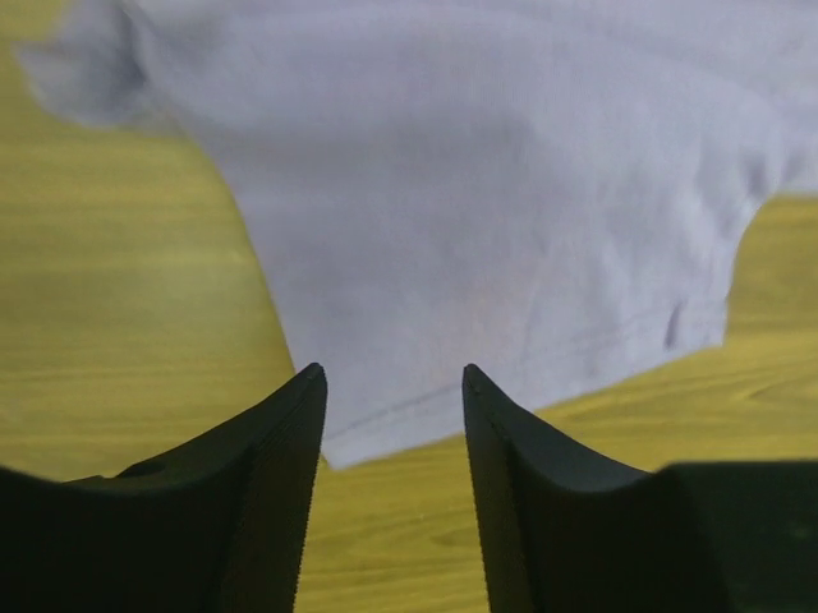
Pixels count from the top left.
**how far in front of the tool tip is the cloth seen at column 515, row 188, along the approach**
About 2.9 inches.

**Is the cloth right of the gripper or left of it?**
Right.

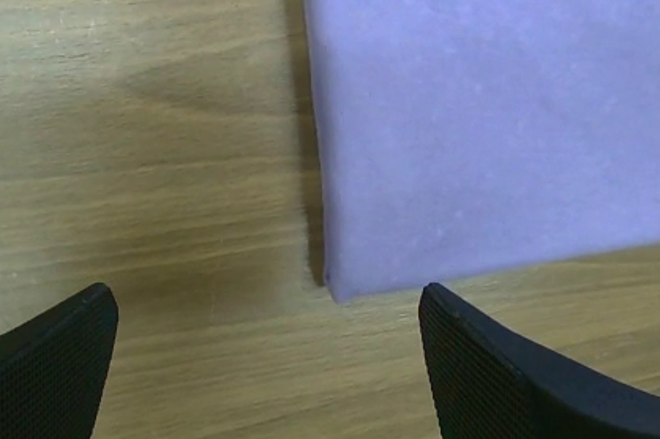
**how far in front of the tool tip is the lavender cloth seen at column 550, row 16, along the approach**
About 3.8 inches.

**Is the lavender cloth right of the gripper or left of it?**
Right.

